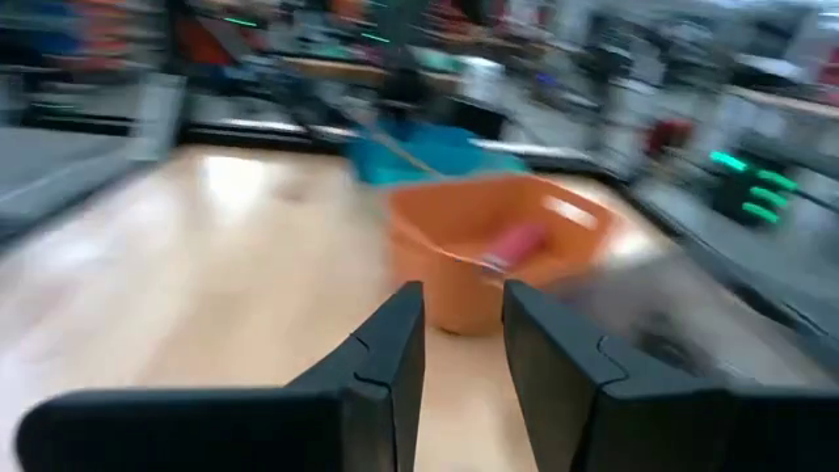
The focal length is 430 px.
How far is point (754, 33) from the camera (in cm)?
295.1
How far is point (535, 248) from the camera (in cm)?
47.6
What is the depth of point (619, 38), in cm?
349.9
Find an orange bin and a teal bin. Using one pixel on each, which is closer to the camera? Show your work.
Orange bin: pixel (452, 215), depth ≈ 47.5 cm
Teal bin: pixel (388, 165), depth ≈ 60.9 cm
Compare the depths: 47.5 < 60.9
Closer: orange bin
